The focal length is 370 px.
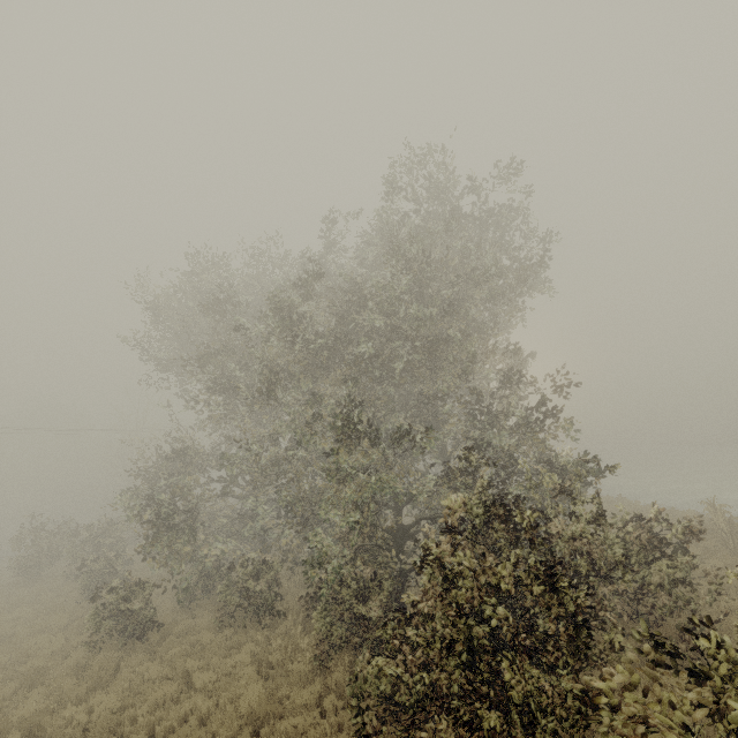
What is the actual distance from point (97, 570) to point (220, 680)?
40.8 ft

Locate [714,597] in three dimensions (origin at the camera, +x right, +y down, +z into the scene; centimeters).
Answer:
(824, 546, 880)

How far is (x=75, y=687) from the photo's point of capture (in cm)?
1005

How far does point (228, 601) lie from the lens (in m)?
12.6

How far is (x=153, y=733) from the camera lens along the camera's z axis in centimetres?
863

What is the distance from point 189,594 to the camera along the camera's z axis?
15.5 metres

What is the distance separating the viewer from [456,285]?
11.7 m

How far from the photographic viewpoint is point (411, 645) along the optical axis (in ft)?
25.1

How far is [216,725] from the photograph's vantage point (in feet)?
26.1

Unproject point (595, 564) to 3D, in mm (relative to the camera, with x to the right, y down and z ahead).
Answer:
(4593, 3962, 7480)

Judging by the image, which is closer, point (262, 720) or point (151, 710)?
point (262, 720)

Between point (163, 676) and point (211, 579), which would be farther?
point (211, 579)

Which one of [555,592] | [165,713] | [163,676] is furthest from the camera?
[163,676]

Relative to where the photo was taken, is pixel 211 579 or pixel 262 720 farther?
pixel 211 579

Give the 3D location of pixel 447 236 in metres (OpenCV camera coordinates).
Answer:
(3.04, -5.08, 14.19)

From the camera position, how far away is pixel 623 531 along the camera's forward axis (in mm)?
9578

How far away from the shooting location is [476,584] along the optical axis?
5.25 meters

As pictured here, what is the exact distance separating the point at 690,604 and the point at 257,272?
20.1m

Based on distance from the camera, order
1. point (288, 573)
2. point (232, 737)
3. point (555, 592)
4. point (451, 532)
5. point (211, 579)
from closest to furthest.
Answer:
point (555, 592) → point (451, 532) → point (232, 737) → point (211, 579) → point (288, 573)

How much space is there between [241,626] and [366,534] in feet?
18.2

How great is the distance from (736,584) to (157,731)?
1651cm
